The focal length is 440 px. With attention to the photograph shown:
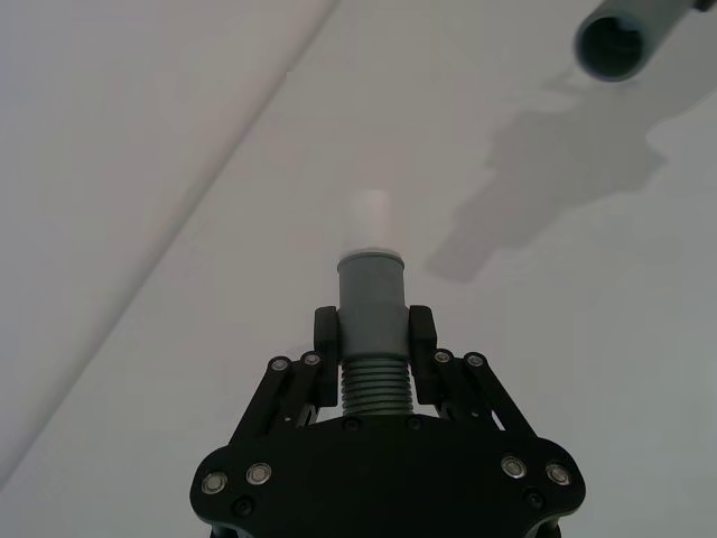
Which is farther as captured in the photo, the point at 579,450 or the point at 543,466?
the point at 579,450

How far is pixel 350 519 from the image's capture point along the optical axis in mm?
91

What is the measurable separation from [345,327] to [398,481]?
0.067 m

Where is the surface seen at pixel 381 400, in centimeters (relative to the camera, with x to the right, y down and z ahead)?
(0.8, 4.3, 14.5)

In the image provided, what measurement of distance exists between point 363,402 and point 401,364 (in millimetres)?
19

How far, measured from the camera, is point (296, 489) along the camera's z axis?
0.314 ft

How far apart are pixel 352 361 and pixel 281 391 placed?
2.7 cm

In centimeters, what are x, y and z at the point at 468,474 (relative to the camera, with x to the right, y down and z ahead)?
(2.5, 4.6, 9.8)

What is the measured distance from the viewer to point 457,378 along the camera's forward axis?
0.466 ft

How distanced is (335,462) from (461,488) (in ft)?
0.094

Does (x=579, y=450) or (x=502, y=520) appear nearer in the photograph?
(x=502, y=520)

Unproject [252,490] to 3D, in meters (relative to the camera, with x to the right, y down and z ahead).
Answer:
(-0.023, 0.048, 0.095)

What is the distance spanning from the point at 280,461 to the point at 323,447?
0.034 ft

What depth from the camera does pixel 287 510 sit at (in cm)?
9.1

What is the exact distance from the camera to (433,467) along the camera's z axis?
0.330 ft

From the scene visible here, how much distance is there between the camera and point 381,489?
96mm

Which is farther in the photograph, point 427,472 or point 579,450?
point 579,450

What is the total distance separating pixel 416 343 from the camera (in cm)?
15.3

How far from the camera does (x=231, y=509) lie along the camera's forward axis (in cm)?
9.2

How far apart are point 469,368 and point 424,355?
0.016 metres

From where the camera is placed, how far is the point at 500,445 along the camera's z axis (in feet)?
0.347
